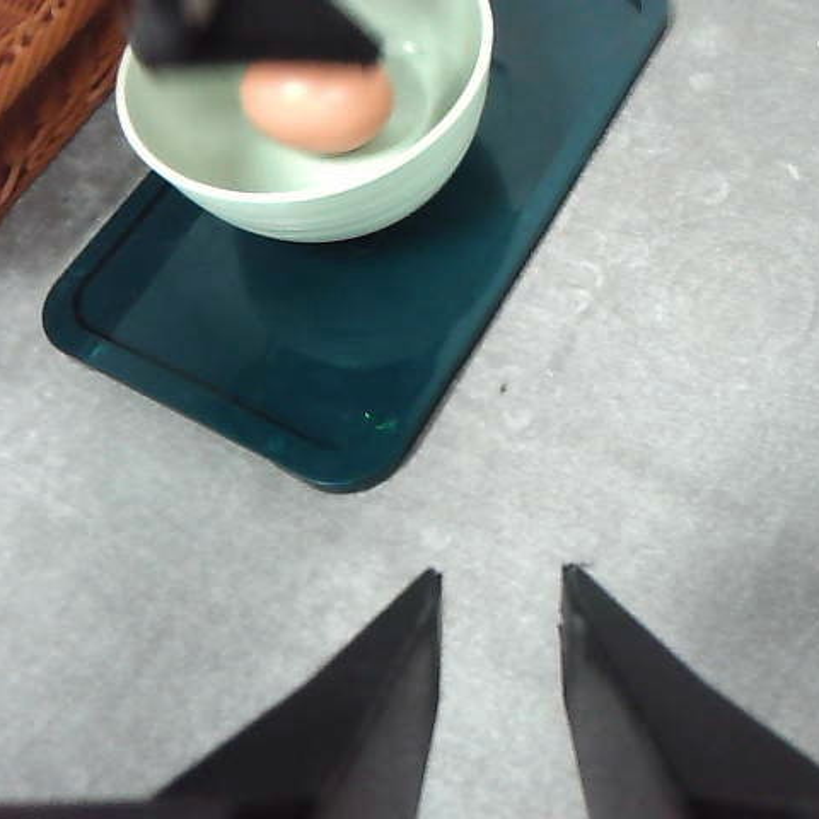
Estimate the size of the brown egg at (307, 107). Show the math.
Real span ≈ 5.4 cm
Opposite edges: (243, 107), (391, 107)
Span in pixels = 391 − 243 = 148 px
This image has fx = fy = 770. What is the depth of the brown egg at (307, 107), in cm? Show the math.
Distance from the camera = focal length × real span / span in pixels = 770 × 5.4 / 148 = 28.1 cm
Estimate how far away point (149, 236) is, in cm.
31.8
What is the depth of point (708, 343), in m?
0.279
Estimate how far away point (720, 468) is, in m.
0.261
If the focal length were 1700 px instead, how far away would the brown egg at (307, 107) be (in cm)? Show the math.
Distance from the camera = focal length × real span / span in pixels = 1700 × 5.4 / 148 = 62.0 cm
